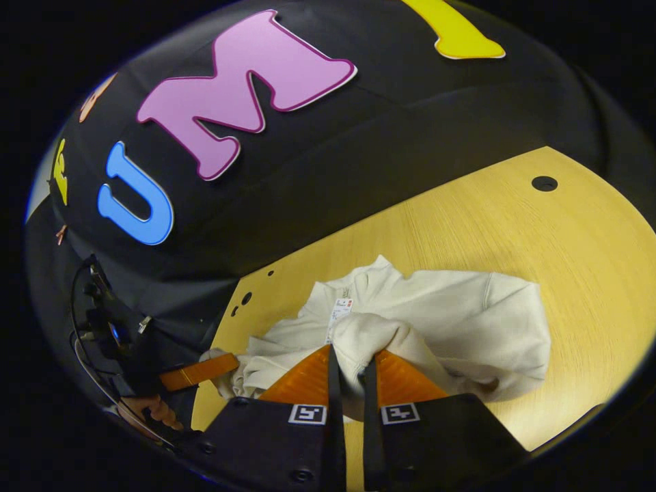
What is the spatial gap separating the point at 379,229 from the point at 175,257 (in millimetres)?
610

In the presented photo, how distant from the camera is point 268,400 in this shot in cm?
7.1

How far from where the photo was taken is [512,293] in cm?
18.5

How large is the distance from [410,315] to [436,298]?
4.5cm

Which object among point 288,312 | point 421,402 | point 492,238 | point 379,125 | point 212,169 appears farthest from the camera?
point 288,312

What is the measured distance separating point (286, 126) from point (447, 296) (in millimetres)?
392

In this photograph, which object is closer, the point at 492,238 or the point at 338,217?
the point at 492,238

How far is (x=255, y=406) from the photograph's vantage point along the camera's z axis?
0.060m

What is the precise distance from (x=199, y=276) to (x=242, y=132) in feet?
1.862

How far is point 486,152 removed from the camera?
0.331 m

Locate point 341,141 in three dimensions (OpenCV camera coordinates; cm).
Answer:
(2.0, -21.2, 35.3)

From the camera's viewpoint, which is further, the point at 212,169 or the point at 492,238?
the point at 212,169

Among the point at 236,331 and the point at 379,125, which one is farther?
the point at 236,331

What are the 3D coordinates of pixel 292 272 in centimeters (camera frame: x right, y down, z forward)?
(-9.5, 7.9, 57.9)

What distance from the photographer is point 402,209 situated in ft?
1.537

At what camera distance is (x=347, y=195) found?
1.537 feet

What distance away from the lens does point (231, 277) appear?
696mm

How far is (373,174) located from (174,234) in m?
0.538

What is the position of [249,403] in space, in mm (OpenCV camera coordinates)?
(-34, 70, 61)

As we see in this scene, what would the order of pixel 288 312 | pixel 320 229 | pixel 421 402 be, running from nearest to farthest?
pixel 421 402 → pixel 288 312 → pixel 320 229

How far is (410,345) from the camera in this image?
121 mm

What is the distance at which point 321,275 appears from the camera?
1.600 ft

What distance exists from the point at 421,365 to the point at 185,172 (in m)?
0.512
